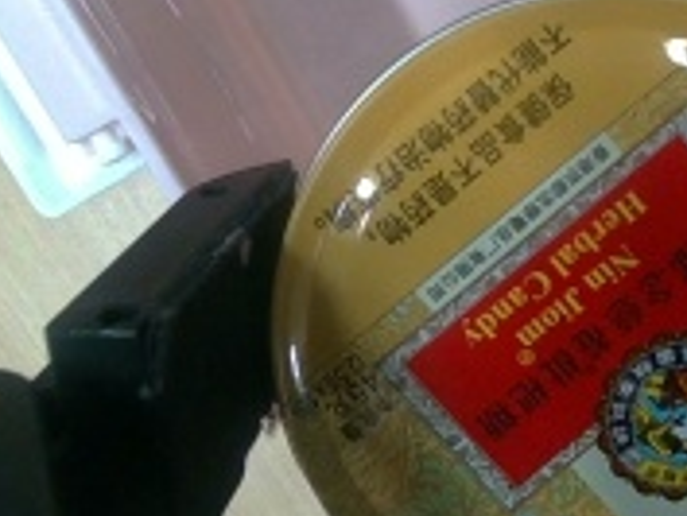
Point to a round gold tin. <611, 308>
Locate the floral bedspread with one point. No floral bedspread visible
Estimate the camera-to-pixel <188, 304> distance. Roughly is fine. About 76 millimetres
